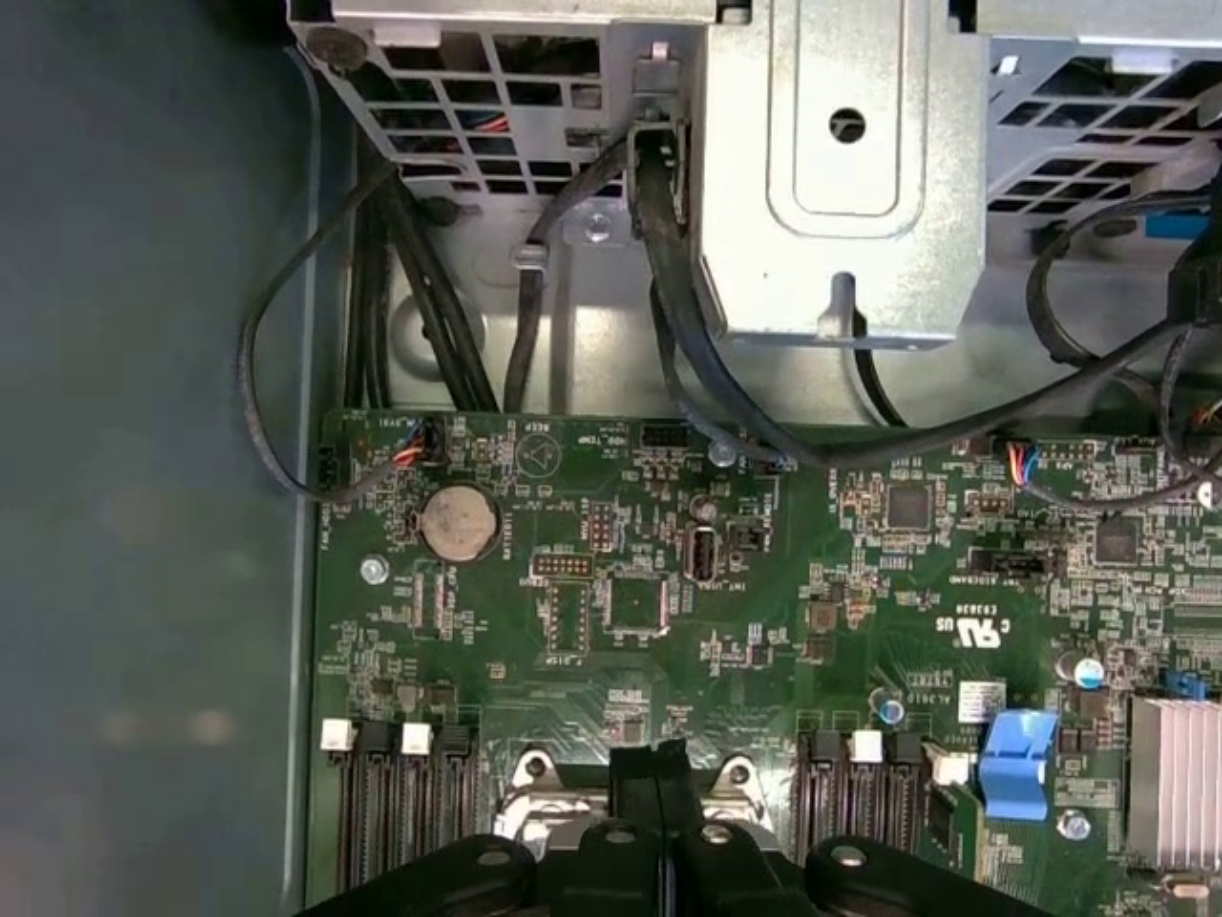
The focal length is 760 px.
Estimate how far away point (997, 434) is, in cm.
19.9
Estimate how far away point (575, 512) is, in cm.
20.8
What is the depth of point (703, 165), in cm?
12.7
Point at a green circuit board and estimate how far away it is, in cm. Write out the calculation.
Position in the image: (655, 593)
Edges: (316, 633), (1157, 686)
Apparent span = √((1157 - 316)² + (686 - 633)²) = 843 px
True span ≈ 23.2 cm
Depth = focal length × true span / apparent span = 760 × 23.2 / 843 = 20.9 cm
